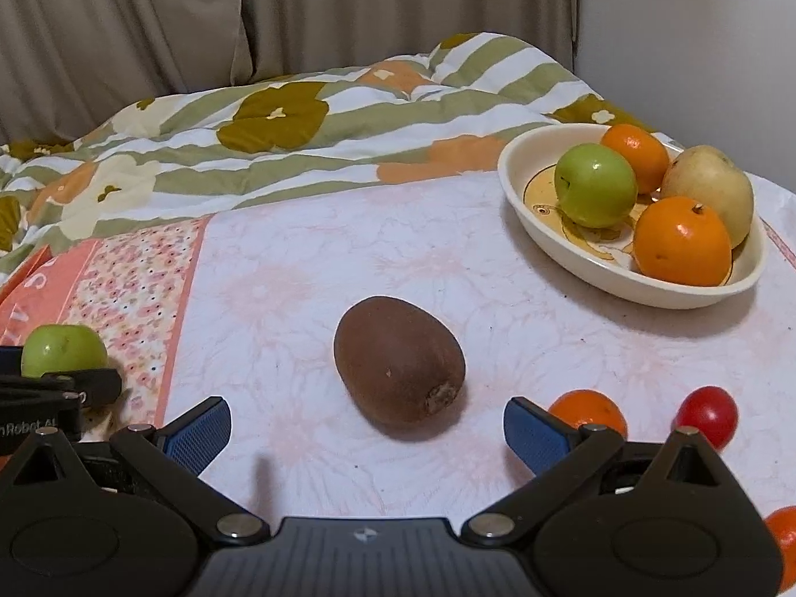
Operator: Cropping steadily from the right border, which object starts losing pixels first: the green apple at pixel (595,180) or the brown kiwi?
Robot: the green apple
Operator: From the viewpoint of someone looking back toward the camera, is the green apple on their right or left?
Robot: left
